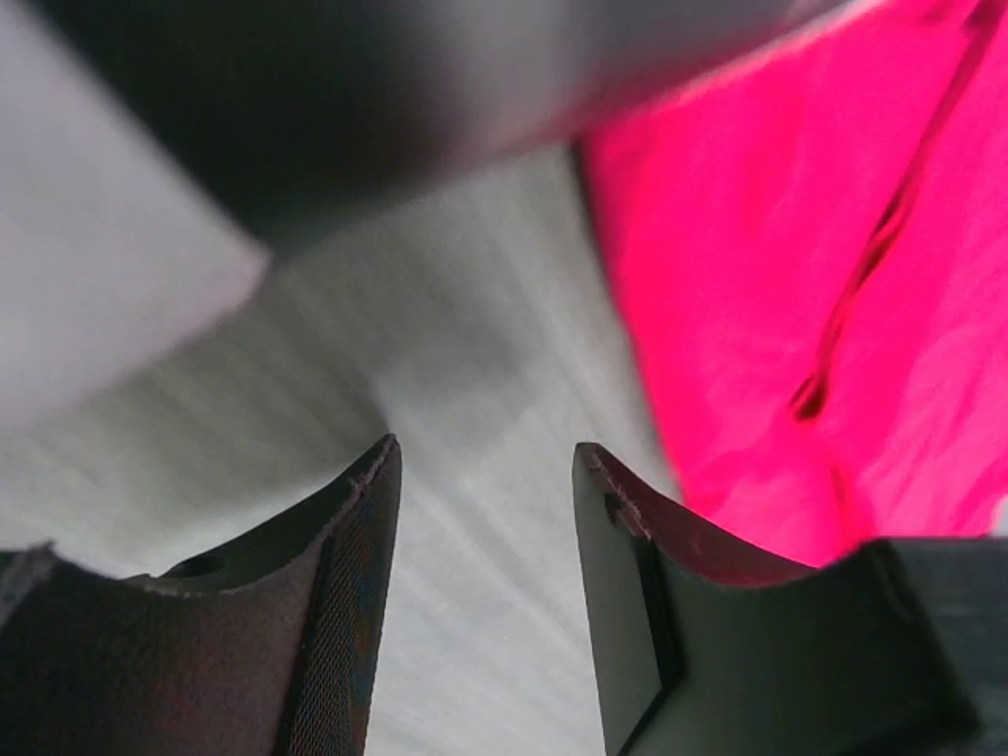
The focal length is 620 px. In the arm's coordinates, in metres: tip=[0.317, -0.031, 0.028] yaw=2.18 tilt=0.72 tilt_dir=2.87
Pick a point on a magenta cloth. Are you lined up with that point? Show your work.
Magenta cloth: at (786, 268)
Going straight down, the gripper lands at: (456, 428)
Offset right in the image ≈ 0.107 m
Offset up in the image ≈ 0.031 m
Image right, in the arm's axes = (cos(yaw), sin(yaw)) = (cos(2.18), sin(2.18)) = (-0.572, 0.820)
Image up, in the arm's axes = (-sin(yaw), cos(yaw)) = (-0.820, -0.572)
Move = offset right * image right + offset up * image up = 0.107 * (-0.572, 0.820) + 0.031 * (-0.820, -0.572) = (-0.087, 0.070) m
Target = tip + move = (0.317, -0.031) + (-0.087, 0.070) = (0.230, 0.039) m
Distance to move = sqrt((-0.087)^2 + 0.070^2) = 0.112 m
Lined up (within 0.02 m)? 0.112 >= 0.02, so no
